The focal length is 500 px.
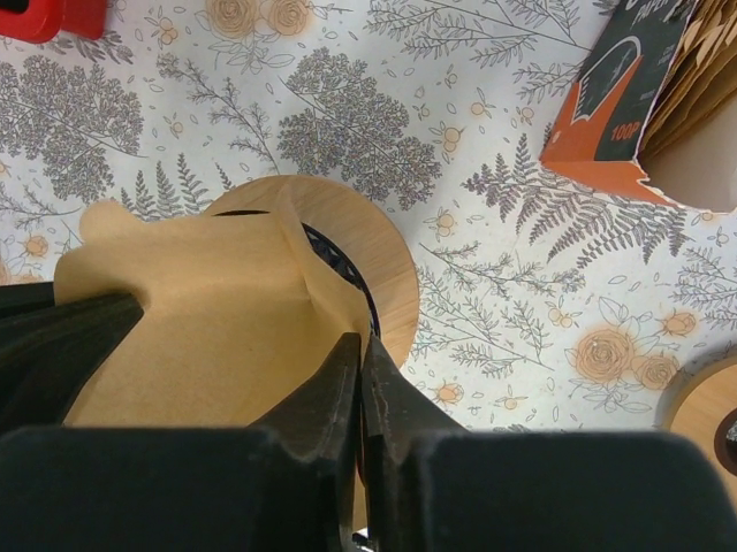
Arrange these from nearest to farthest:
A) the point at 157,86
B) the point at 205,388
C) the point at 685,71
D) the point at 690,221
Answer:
the point at 205,388
the point at 685,71
the point at 690,221
the point at 157,86

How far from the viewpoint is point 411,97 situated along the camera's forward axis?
0.35 meters

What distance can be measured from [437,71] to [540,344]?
8.25 inches

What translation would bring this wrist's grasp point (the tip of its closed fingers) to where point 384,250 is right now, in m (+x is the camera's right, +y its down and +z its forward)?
(0.009, -0.032, 0.076)

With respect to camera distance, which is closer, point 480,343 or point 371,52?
point 371,52

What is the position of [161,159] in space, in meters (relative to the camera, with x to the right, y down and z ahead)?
(-0.158, -0.089, 0.378)

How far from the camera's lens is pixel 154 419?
0.15m

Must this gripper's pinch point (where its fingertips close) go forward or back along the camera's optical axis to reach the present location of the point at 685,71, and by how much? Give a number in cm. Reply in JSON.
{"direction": "forward", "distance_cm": 9.2}

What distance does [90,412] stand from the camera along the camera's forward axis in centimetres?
15.0

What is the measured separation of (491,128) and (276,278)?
0.24 m

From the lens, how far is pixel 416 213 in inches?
14.29

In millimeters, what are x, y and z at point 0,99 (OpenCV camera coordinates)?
(-288, -138, 384)

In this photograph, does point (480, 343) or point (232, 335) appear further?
point (480, 343)

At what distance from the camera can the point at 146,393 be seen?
15.5 cm

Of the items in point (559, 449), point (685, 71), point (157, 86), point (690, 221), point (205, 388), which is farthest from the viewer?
point (157, 86)

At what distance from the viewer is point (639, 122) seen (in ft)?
0.70

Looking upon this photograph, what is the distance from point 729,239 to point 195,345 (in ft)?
1.17

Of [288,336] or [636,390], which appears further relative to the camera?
[636,390]

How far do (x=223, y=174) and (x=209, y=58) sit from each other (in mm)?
83

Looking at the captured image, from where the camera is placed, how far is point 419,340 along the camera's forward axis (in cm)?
38.2

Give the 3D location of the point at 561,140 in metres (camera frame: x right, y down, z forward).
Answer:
(0.120, -0.084, 0.310)

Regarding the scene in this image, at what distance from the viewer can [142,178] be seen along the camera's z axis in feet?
1.25

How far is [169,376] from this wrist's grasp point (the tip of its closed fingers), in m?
0.06

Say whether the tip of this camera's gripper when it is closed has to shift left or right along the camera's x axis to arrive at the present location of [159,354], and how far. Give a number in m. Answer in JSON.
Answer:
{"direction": "left", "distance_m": 0.064}

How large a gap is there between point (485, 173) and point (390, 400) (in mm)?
288

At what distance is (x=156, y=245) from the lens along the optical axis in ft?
0.47

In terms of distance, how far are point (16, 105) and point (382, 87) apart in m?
0.29
